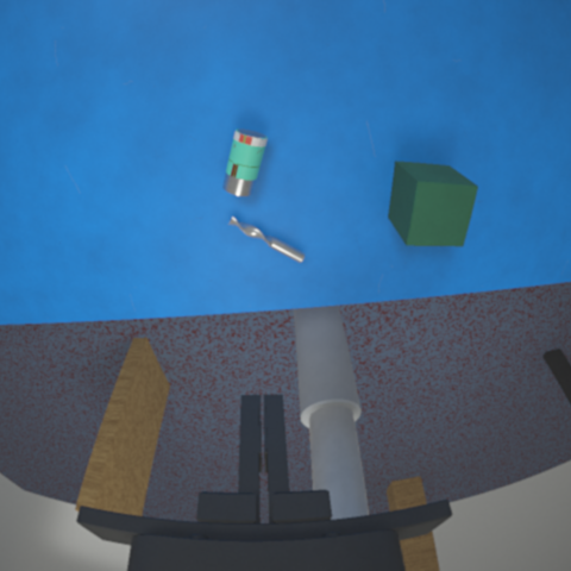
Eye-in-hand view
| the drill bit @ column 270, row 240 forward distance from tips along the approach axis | 20.6 cm. |
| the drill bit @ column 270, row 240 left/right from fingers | Right: 1.0 cm. |
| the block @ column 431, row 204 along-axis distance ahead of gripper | 15.2 cm. |
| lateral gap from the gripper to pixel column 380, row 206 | Right: 11.1 cm. |
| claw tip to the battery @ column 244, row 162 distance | 19.1 cm. |
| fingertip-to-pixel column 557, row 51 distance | 39.1 cm. |
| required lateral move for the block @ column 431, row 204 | Right. |
